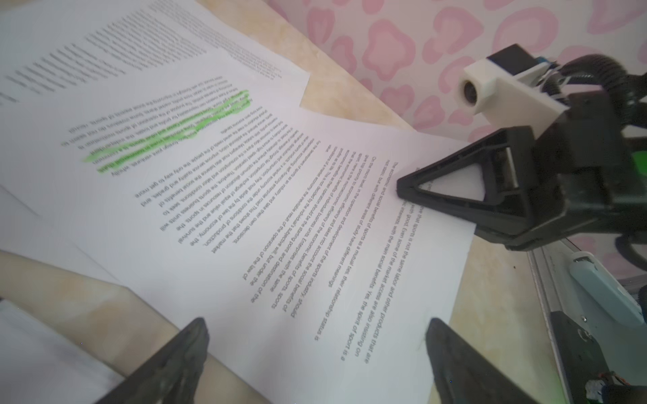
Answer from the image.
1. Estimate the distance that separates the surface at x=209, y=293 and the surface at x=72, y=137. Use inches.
5.0 in
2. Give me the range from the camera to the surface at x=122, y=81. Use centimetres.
17.8 cm
